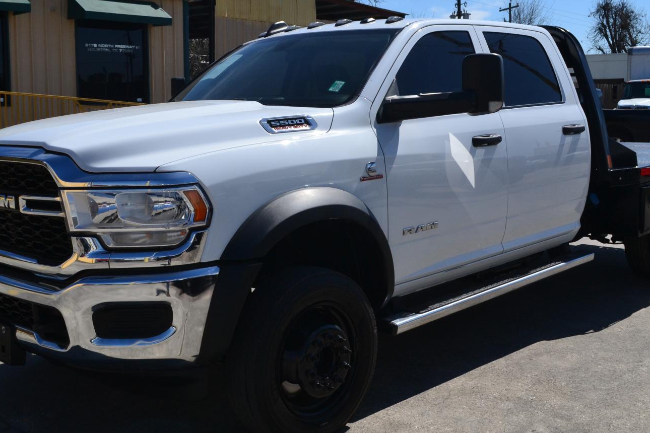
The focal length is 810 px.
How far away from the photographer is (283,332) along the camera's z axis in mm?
3485

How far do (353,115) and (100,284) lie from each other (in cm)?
154

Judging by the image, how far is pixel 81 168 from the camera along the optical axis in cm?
323

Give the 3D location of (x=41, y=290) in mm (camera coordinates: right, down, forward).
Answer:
(-1170, 304, 3337)

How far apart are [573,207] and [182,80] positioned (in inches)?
116

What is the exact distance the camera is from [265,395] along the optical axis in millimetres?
3445

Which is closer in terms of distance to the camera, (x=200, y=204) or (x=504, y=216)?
(x=200, y=204)

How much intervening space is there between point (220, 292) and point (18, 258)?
962 millimetres

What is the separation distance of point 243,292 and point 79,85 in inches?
604

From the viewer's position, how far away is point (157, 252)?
3.19m

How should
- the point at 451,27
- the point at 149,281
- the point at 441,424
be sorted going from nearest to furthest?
the point at 149,281 → the point at 441,424 → the point at 451,27

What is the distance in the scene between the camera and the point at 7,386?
4.56m

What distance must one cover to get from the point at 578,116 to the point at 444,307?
2.08m

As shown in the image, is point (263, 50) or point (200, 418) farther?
point (263, 50)

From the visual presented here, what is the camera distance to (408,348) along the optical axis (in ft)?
17.6

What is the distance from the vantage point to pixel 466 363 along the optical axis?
5004 mm

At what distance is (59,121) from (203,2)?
18408 mm

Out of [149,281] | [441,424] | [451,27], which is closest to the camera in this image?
[149,281]

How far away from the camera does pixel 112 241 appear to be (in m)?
3.20

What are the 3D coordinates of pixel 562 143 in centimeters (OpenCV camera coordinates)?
(159, -49, 543)

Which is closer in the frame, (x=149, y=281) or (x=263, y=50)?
(x=149, y=281)

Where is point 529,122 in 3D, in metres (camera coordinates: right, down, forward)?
(1.30, -0.60, 5.16)

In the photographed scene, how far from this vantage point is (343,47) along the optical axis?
15.1ft
